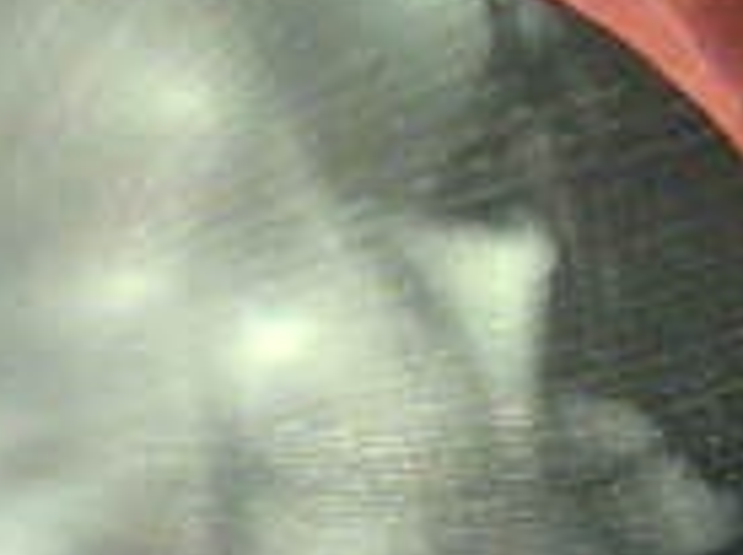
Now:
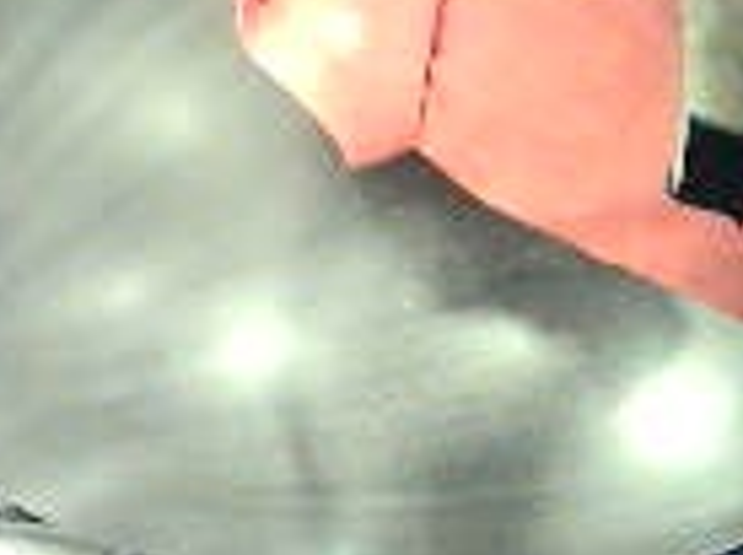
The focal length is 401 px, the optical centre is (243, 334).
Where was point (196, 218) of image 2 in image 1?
[12, 379]
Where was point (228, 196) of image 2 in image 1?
[35, 360]
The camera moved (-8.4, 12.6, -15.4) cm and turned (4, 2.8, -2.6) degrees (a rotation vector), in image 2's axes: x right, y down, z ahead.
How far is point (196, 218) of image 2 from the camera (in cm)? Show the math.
In image 1: (12, 379)
Lens distortion: too large to triangulate
Estimated depth ~ 32.7 cm
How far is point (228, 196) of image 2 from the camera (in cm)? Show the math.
In image 1: (35, 360)
Lens distortion: too large to triangulate
Estimated depth ~ 30.6 cm
